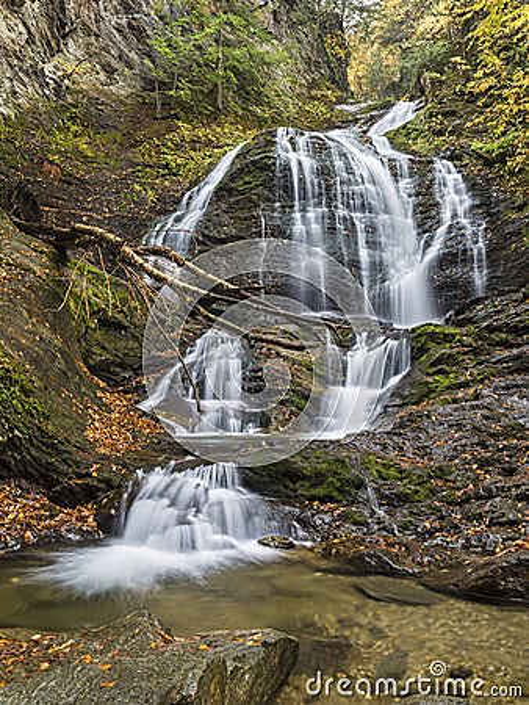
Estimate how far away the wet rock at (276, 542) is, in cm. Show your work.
Edge pixels: (257, 541), (295, 543)
True size ≈ 40.7 cm
Size in the image = √((295 - 257)² + (543 - 541)²) = 38 px
Focal length ≈ 530 px
Depth = focal length · true size / size in the image = 530 · 40.7 / 38 = 567.7 cm
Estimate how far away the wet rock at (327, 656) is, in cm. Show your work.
Edge pixels: (298, 653), (350, 653)
True size ≈ 33.8 cm
Size in the image = 350 - 298 = 52 px
Depth = focal length · true size / size in the image = 530 · 33.8 / 52 = 344.5 cm
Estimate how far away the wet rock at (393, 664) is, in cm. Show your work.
Edge pixels: (374, 667), (408, 667)
True size ≈ 20.6 cm
Size in the image = 408 - 374 = 34 px
Depth = focal length · true size / size in the image = 530 · 20.6 / 34 = 321.1 cm
